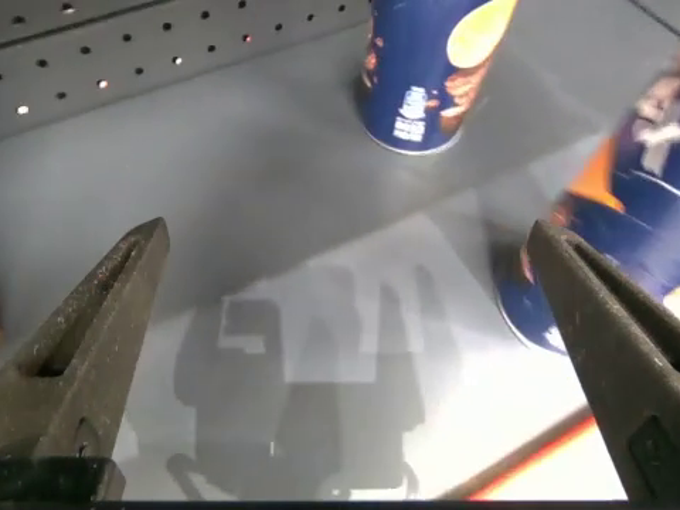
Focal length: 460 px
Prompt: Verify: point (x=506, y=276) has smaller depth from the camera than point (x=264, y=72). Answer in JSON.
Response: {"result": true}

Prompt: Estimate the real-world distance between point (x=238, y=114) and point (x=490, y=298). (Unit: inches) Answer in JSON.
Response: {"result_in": 7.1}

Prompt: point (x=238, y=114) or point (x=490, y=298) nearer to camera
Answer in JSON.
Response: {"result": "point (x=490, y=298)"}

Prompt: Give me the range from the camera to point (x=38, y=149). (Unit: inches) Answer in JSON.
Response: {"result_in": 10.0}

